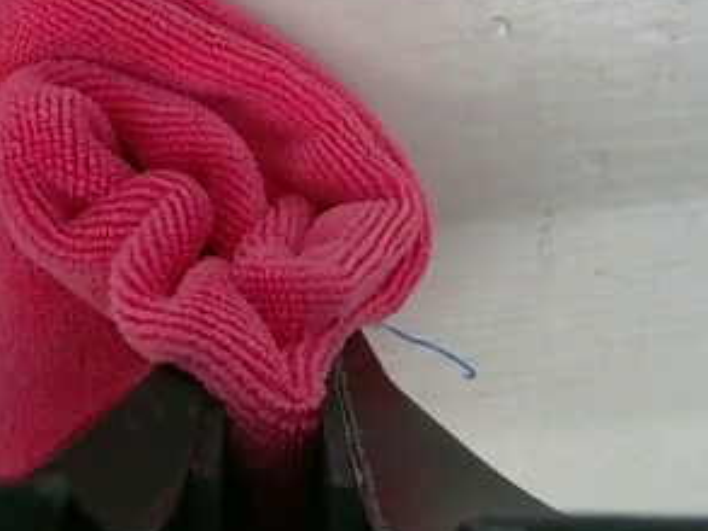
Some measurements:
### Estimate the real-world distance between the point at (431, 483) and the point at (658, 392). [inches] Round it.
5 in

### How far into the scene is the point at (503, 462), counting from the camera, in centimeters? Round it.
21 cm

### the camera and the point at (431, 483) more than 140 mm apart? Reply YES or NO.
NO

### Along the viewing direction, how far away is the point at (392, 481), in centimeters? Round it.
8 cm

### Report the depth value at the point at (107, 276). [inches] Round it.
5 in

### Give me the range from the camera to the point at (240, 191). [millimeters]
134 mm

